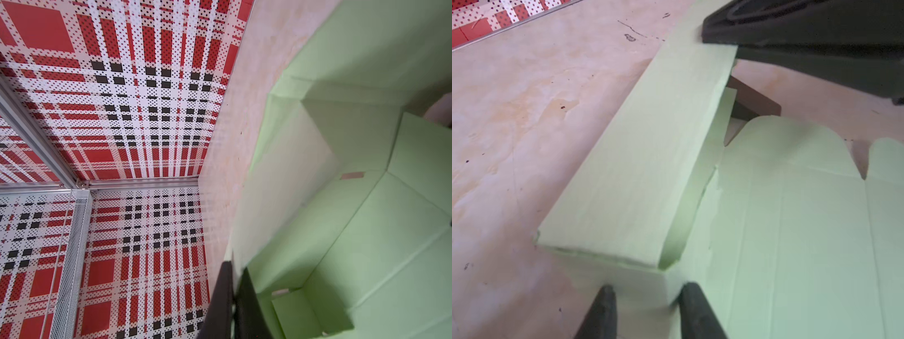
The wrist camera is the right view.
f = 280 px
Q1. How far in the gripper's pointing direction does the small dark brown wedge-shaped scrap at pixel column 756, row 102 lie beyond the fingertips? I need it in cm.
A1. 17.9

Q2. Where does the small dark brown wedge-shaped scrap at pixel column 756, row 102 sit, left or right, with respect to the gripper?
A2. right

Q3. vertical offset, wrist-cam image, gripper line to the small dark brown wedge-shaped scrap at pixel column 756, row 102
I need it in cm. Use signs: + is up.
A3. 0.4

